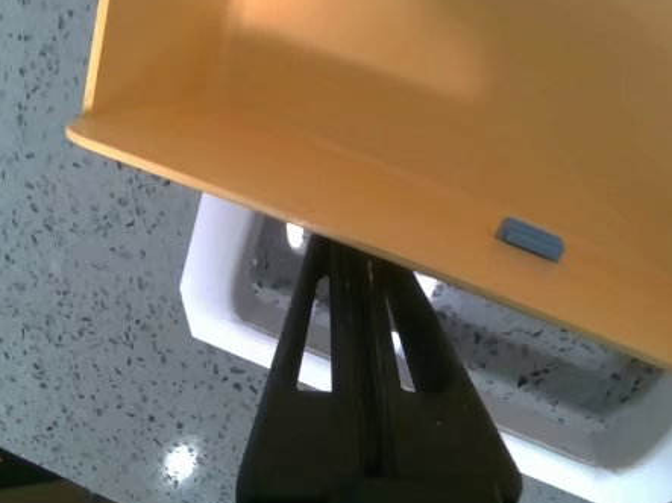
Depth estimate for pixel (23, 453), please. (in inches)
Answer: I'd say 8.4 in.
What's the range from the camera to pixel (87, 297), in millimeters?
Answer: About 180 mm from the camera.
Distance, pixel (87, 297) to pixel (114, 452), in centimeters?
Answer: Roughly 7.2 cm.
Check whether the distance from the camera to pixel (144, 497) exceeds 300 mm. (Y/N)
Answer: N
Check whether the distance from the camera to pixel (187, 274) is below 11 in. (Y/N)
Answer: Y
